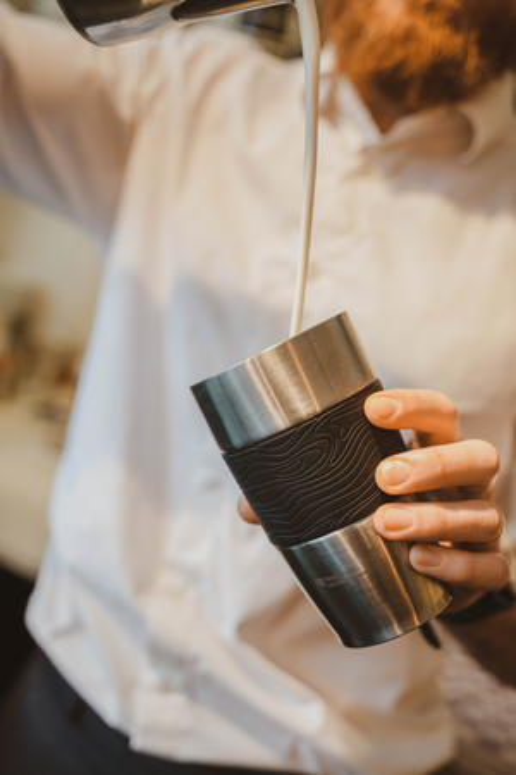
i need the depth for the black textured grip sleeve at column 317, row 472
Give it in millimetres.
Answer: Looks like 305 millimetres.
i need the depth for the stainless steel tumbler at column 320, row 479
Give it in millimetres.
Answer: Looks like 306 millimetres.
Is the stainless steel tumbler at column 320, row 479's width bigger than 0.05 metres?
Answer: yes
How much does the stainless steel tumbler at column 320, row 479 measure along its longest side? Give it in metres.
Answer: I'd put the stainless steel tumbler at column 320, row 479 at 0.133 metres.
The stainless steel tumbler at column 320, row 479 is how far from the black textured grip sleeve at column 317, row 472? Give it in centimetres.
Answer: They're about 0.3 centimetres apart.
